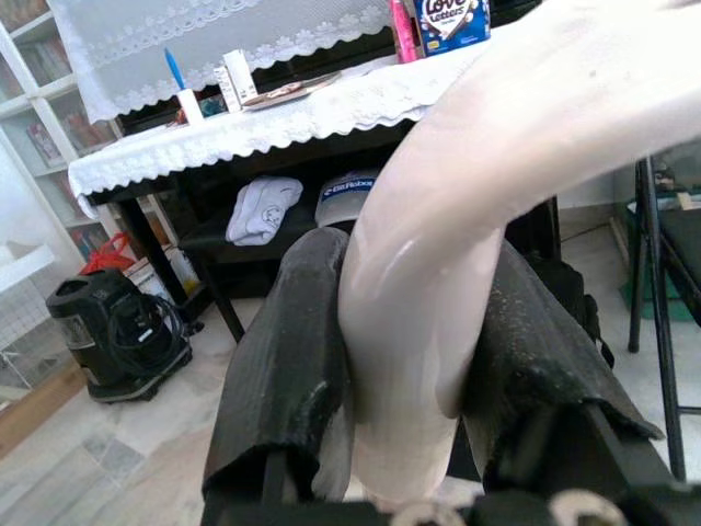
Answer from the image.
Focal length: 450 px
What's the depth to pixel column 110, row 498? No need to be exact. Write numbers in words.

forty-one inches

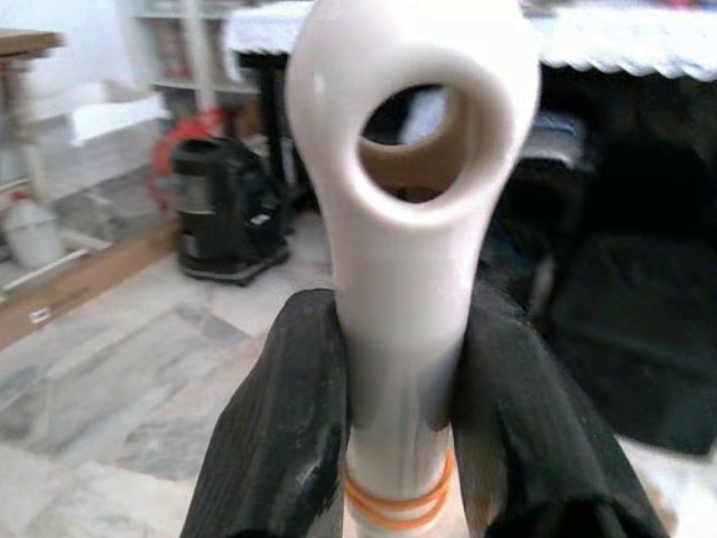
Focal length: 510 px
What's the depth to pixel column 407, row 316? No need to be exact. Write numbers in words.

three inches

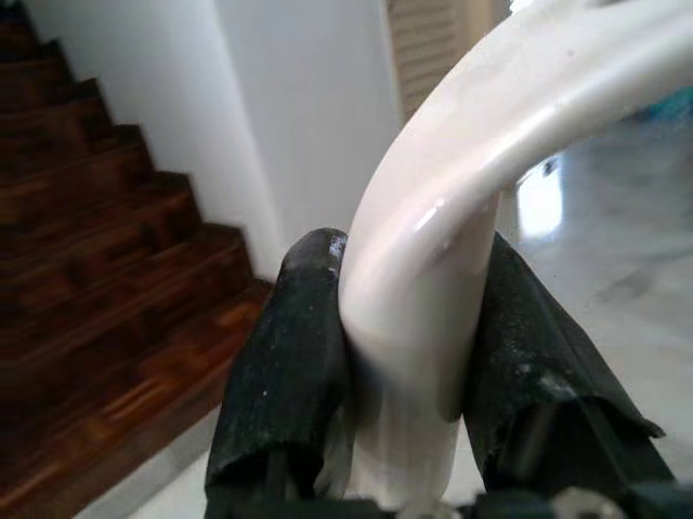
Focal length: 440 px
What's the depth to pixel column 408, row 448? No need to be exact. Write numbers in words.

three inches

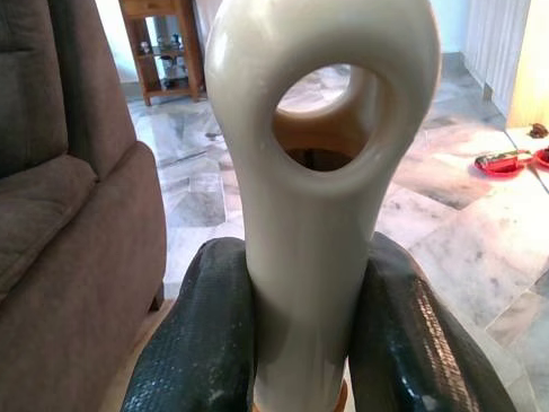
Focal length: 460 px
What's the depth to pixel column 275, row 368? No need to be exact. Write numbers in words.

three inches

